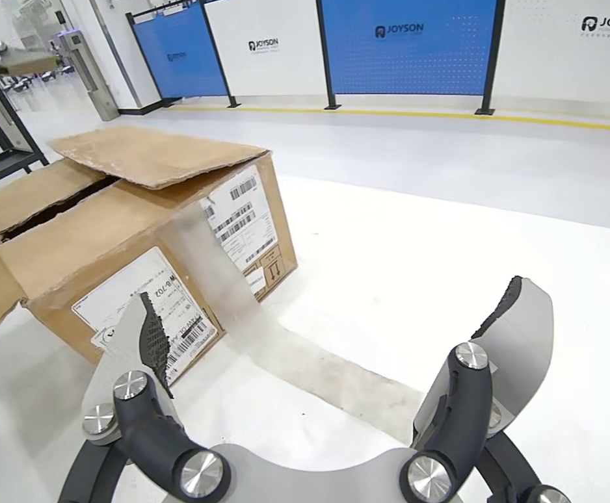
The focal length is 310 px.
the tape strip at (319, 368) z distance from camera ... 30.7 centimeters
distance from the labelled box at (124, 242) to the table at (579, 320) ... 42.2 centimeters
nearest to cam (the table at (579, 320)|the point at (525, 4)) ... The table at (579, 320)
